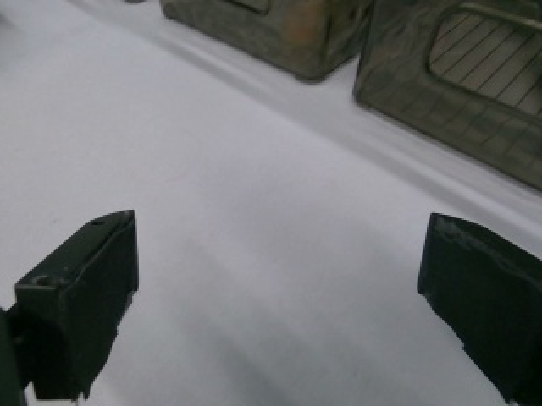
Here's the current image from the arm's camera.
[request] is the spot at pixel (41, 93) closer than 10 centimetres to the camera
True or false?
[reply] false
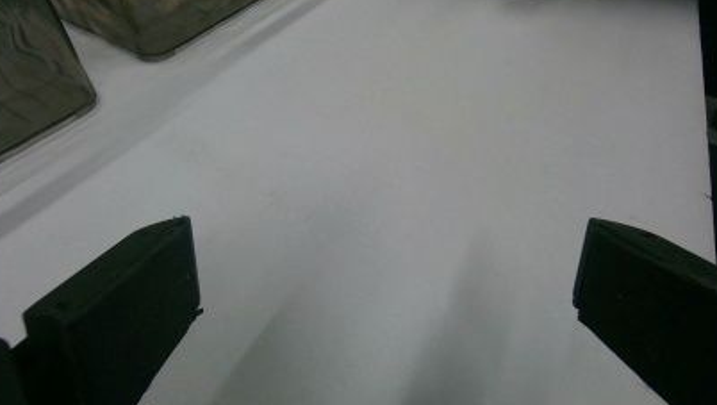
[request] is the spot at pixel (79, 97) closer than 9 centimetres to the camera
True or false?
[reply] false
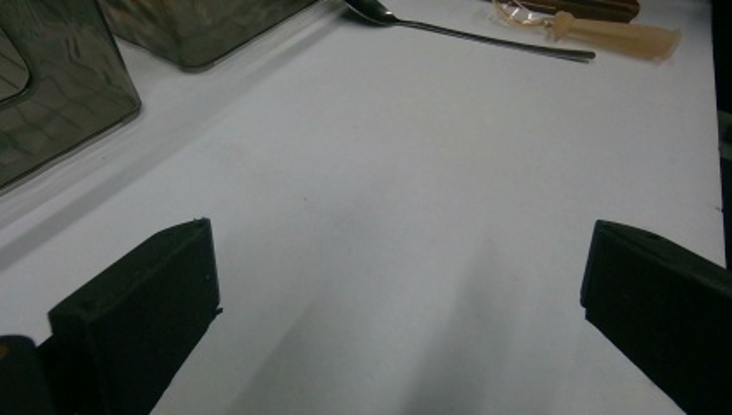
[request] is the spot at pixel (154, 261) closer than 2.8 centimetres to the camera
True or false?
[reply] false
